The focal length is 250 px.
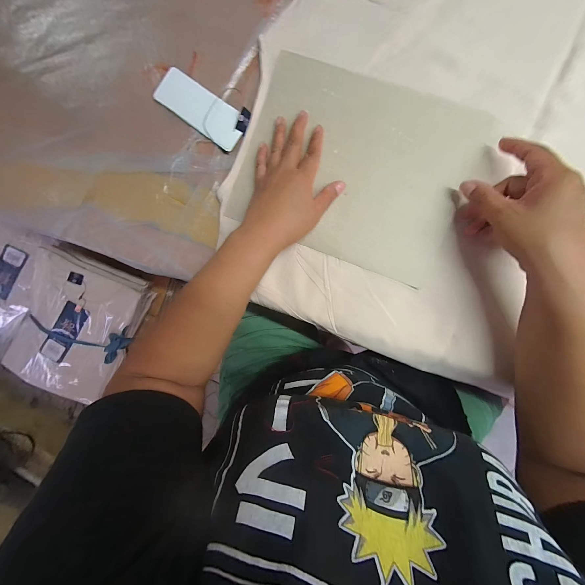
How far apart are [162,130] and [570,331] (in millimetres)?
468

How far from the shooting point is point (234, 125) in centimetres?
29.8

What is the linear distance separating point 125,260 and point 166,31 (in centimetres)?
28.8

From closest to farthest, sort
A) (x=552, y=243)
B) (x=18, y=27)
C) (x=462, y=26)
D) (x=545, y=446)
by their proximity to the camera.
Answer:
(x=552, y=243) → (x=545, y=446) → (x=462, y=26) → (x=18, y=27)

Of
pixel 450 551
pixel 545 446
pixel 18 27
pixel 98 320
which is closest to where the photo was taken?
pixel 450 551

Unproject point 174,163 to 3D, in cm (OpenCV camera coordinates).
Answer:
(-14.6, -15.9, 30.6)

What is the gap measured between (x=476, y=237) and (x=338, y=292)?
0.532ft

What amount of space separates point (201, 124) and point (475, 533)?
44.0 centimetres

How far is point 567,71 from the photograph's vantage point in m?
0.261

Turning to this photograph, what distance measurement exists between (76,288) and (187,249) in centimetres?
30.3

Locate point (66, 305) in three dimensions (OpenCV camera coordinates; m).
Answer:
(-0.420, 0.025, 0.458)

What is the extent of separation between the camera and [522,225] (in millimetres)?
210

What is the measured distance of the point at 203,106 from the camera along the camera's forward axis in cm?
29.9

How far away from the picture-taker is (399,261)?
284 millimetres

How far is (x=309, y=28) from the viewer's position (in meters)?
0.281

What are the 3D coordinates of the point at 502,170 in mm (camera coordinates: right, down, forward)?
(224, -130, 263)

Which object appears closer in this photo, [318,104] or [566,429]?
[566,429]

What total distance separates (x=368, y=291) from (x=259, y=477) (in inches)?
8.18

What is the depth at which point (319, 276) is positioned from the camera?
29.5 centimetres

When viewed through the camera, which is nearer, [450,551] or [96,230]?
[450,551]

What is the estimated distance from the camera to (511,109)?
269mm

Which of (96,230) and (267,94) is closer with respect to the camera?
(267,94)

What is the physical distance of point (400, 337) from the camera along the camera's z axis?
290 mm
